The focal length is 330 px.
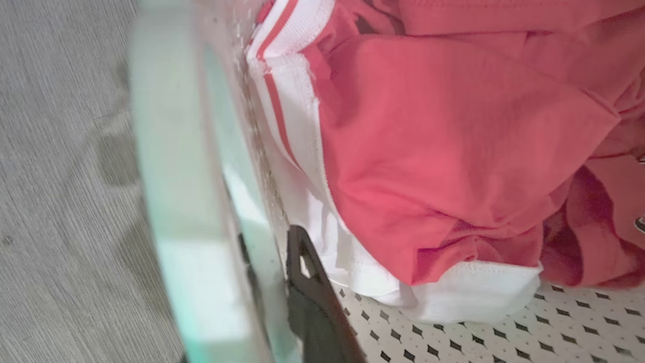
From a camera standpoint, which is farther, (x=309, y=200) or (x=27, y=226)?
(x=27, y=226)

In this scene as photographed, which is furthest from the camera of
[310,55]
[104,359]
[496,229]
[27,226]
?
[104,359]

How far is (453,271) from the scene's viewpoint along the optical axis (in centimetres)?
16.0

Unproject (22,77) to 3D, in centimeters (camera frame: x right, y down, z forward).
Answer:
(-27.0, -9.5, 26.7)

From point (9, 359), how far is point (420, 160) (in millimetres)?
460

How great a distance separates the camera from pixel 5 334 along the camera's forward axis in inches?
11.77

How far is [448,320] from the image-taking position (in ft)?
0.564

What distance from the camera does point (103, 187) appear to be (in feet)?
0.982

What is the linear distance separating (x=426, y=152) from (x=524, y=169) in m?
0.042

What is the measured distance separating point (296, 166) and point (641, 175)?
17.9 cm

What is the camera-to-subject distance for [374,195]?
0.132m

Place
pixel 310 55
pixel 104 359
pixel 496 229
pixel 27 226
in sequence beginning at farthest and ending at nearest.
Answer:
pixel 104 359 > pixel 27 226 > pixel 496 229 > pixel 310 55

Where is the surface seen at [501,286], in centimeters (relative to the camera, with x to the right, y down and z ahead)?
(8.6, 5.1, 16.8)

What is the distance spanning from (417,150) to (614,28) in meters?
0.100

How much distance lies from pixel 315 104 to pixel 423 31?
5.4 cm

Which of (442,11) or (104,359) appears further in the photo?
(104,359)

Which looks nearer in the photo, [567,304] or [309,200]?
[309,200]

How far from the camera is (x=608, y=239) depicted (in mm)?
179

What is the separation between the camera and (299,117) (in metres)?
0.115

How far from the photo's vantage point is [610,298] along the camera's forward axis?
0.592ft

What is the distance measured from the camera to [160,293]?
13.11 inches

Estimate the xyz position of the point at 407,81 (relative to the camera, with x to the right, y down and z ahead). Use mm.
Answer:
(32, -38, 132)

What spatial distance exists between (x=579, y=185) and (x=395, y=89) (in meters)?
0.126
